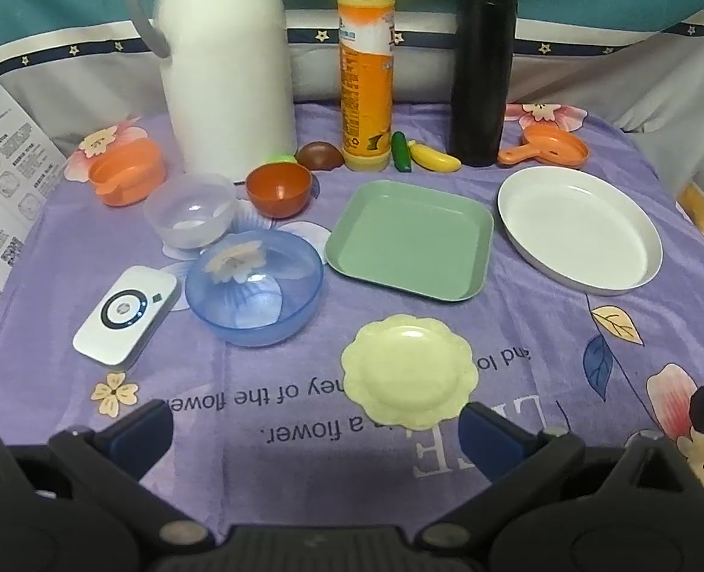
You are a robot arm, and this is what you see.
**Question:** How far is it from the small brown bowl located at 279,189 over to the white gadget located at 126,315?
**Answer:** 19.7 centimetres.

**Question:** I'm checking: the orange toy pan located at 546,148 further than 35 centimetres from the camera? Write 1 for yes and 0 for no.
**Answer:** 1

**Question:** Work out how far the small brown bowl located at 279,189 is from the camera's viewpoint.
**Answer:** 44.1 centimetres.

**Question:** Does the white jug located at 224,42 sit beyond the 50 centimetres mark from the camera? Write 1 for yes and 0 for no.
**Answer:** 0

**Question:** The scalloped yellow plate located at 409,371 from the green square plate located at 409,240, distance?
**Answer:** 14.3 centimetres.

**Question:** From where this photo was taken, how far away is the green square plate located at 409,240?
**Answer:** 41.4 centimetres.

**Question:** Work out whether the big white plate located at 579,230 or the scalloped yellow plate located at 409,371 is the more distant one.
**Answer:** The big white plate.

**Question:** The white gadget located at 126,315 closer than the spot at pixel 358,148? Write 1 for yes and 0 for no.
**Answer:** 1

